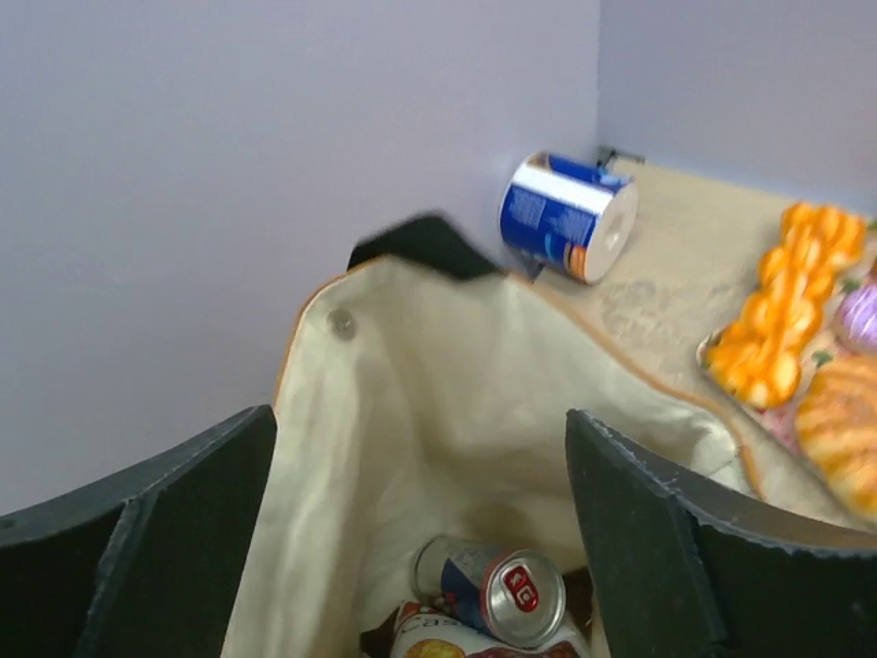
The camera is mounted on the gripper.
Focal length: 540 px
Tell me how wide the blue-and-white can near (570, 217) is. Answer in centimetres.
13.5
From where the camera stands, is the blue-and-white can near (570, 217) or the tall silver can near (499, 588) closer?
tall silver can
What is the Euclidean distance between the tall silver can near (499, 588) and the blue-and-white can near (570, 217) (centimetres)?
32.5
